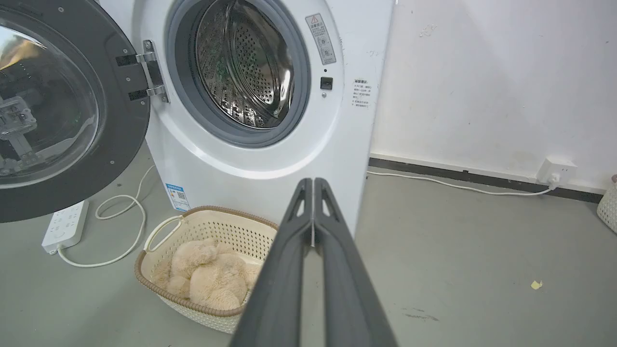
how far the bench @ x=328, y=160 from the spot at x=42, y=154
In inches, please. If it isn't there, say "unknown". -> unknown
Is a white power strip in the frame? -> Yes.
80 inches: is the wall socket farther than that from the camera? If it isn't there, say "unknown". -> No.
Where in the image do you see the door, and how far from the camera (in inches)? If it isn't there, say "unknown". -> x=63, y=111, 16.0 inches
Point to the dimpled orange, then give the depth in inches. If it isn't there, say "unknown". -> unknown
